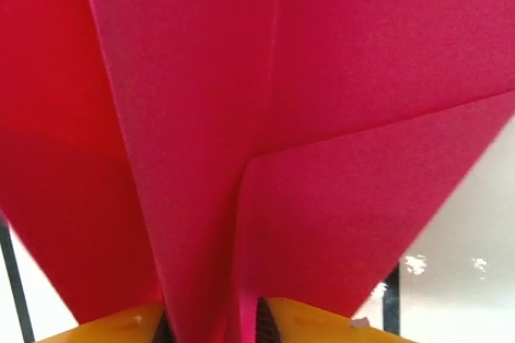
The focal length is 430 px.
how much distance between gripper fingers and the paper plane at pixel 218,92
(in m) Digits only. 0.050
